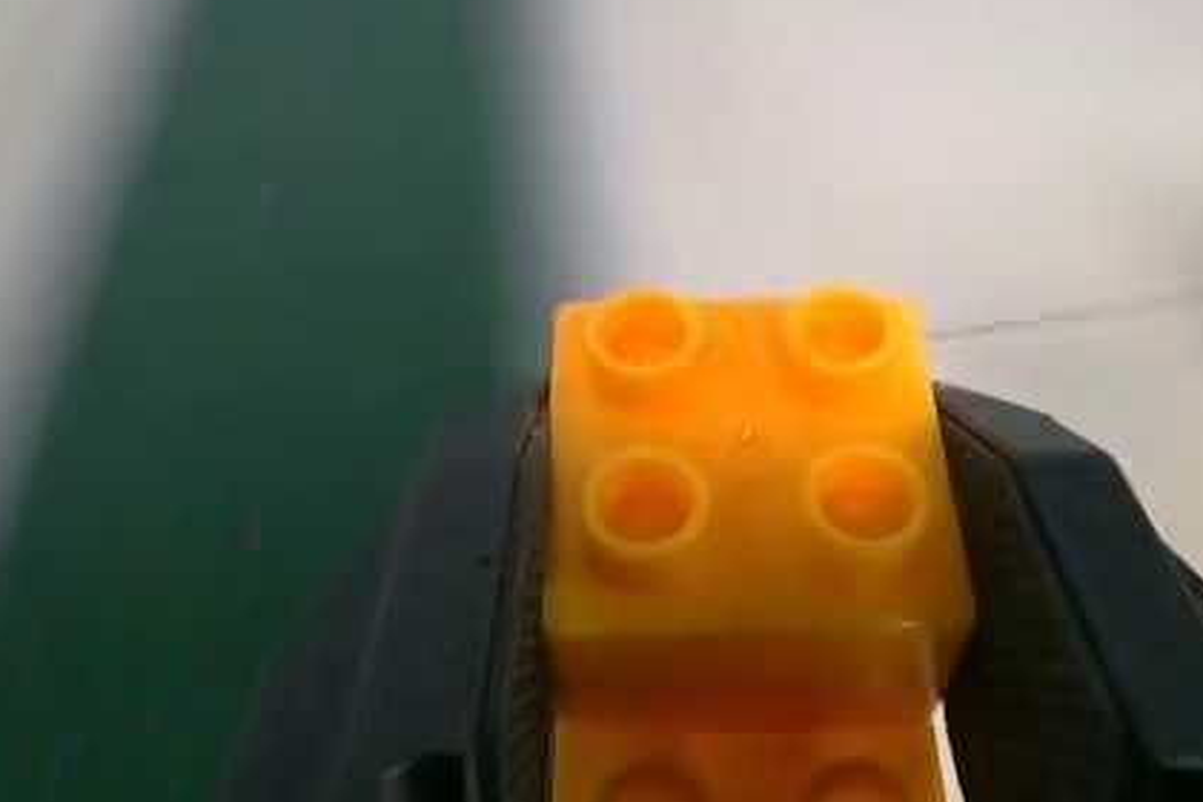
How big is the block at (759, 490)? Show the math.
Physical size ≈ 3.3 cm
Endpoints: (759, 302), (759, 723)
Size in pixels = 723 − 302 = 421 px
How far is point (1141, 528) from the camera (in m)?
0.070
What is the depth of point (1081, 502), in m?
0.073
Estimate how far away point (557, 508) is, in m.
0.083
